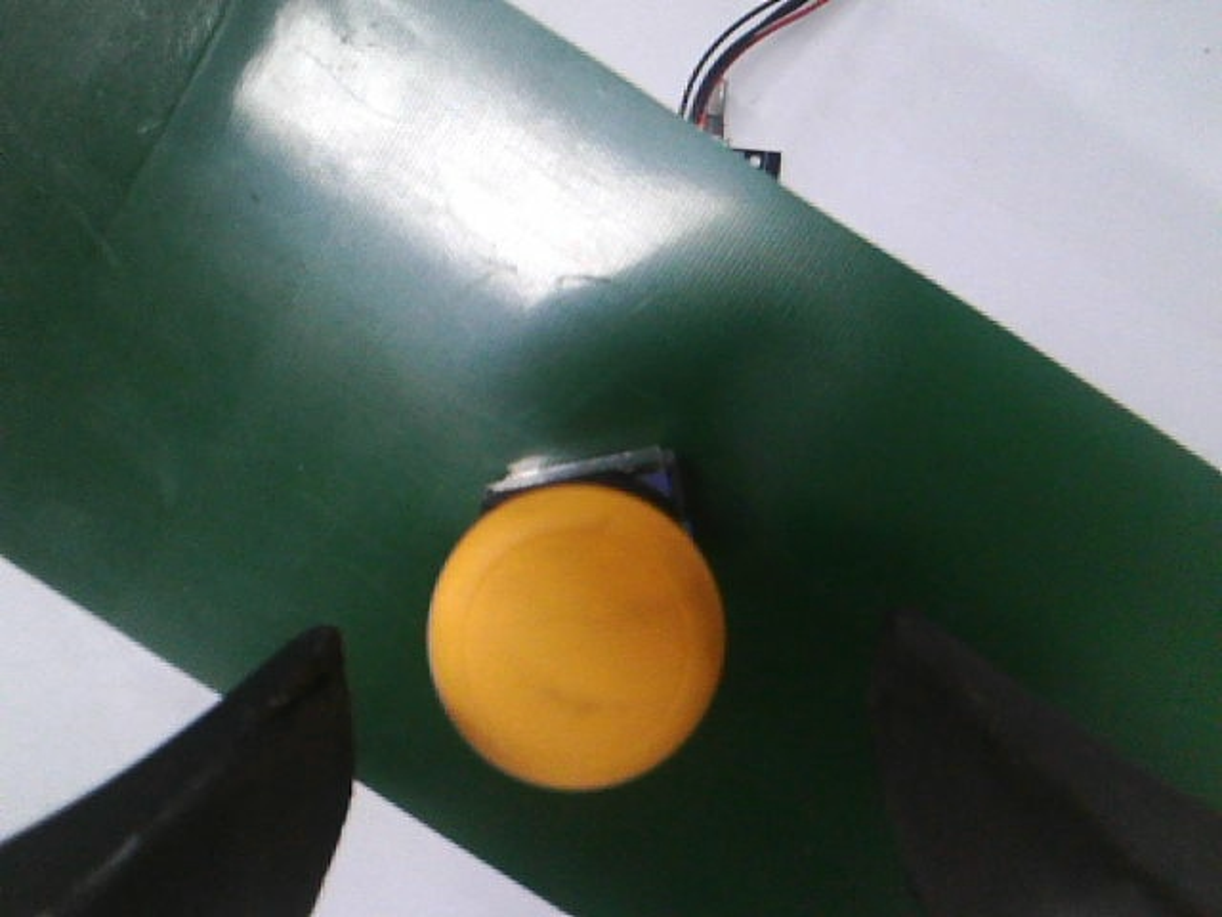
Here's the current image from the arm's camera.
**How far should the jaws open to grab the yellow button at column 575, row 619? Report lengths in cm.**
4.0 cm.

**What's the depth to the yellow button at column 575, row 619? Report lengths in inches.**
4.9 in.

